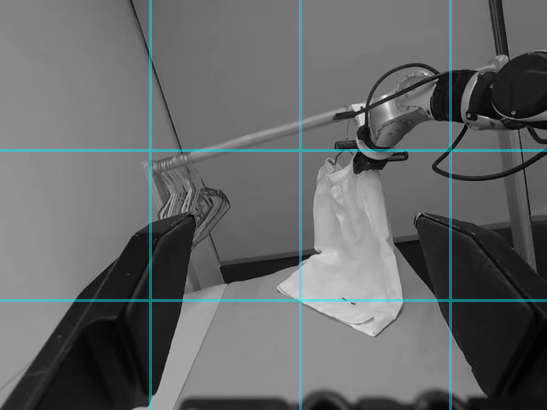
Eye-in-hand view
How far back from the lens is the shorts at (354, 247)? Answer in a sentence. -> As far as I can tell, the shorts at (354, 247) are 66.6cm from the camera.
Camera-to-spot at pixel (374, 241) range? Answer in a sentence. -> As far as I can tell, the spot at pixel (374, 241) is 60.5cm from the camera.
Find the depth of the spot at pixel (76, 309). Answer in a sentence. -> The distance between the camera and the spot at pixel (76, 309) comes out to 6.3cm.
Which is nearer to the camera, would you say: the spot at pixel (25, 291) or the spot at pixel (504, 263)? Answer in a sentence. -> Between the spot at pixel (504, 263) and the spot at pixel (25, 291), the nearer to the camera turns out to be the spot at pixel (504, 263).
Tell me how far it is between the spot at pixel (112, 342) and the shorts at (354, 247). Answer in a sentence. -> In the real scene, the spot at pixel (112, 342) and the shorts at (354, 247) are separated by 63.4cm, point to point.
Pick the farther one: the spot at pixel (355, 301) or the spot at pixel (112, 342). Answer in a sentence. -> From the camera's viewpoint, the farther of the spot at pixel (355, 301) and the spot at pixel (112, 342) is the spot at pixel (355, 301).
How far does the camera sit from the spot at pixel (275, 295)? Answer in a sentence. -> The spot at pixel (275, 295) appears at a camera distance of 66.7cm.
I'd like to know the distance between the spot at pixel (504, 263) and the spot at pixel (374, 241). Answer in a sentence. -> The actual distance between the spot at pixel (504, 263) and the spot at pixel (374, 241) is close to 55.5cm.
